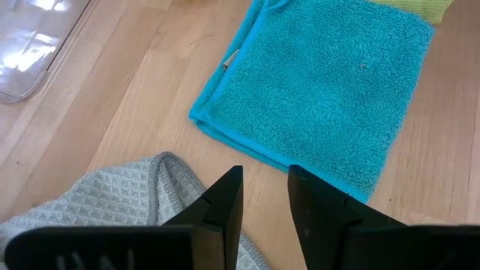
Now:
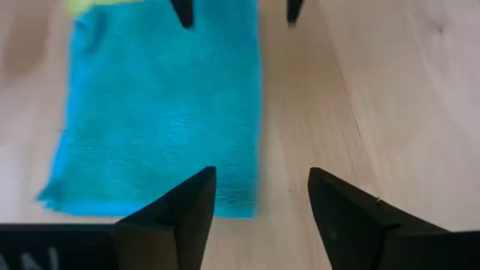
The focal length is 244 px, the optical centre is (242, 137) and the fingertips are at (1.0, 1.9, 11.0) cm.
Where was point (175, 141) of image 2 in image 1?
[318, 118]
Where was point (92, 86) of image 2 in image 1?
[262, 43]
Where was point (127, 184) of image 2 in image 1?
[269, 132]
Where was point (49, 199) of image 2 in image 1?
[205, 114]
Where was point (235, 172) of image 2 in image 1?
[364, 165]
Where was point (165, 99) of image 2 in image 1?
[321, 81]
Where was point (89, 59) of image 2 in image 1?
[270, 20]
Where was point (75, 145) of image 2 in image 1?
[234, 82]
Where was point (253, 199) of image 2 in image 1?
[371, 192]
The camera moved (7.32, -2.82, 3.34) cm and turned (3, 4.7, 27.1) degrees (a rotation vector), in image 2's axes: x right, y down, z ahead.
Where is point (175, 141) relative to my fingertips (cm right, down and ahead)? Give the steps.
Same point in image 1: (318, 118)
Lens distortion: small
With the camera's turn undone = (318, 118) rotated by (-3, -4.7, -27.1) degrees = (283, 104)
Parallax in x = 283 - 175 = 108 px
Pixels from centre = 283 - 242 = 41 px
Depth = (focal length * move right - pixels from centre * move ahead) / parallax = (244 * 7.32 - 41 * 3.34) / 108 = (1786.08 - 136.94) / 108 = 1649.14 / 108 = 15.3 cm
Right of the camera = (x - centre x) * depth / focal length = (175 - 242) * 15.3 / 244 = -4.2 cm
Down from the camera = (y - centre y) * depth / focal length = (141 - 137) * 15.3 / 244 = 0.3 cm
Offset = (right, down, depth) - fingertips = (-4.2, 0.3, 15.3) - (1.0, 1.9, 11.0) = (-5.2, -1.6, 4.3) cm
Between the fingers? no
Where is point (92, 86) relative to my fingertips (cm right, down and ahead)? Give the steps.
Same point in image 1: (262, 43)
Lens distortion: small
With the camera's turn undone = (262, 43) rotated by (-3, -4.7, -27.1) degrees = (201, 62)
Parallax in x = 201 - 92 = 109 px
Pixels from centre = 201 - 242 = -41 px
Depth = (focal length * move right - pixels from centre * move ahead) / parallax = (244 * 7.32 - (-41) * 3.34) / 109 = (1786.08 - (-136.94)) / 109 = 1923.02 / 109 = 17.6 cm
Right of the camera = (x - centre x) * depth / focal length = (92 - 242) * 17.6 / 244 = -10.8 cm
Down from the camera = (y - centre y) * depth / focal length = (86 - 137) * 17.6 / 244 = -3.7 cm
Offset = (right, down, depth) - fingertips = (-10.8, -3.7, 17.6) - (1.0, 1.9, 11.0) = (-11.8, -5.6, 6.6) cm
Between the fingers? no
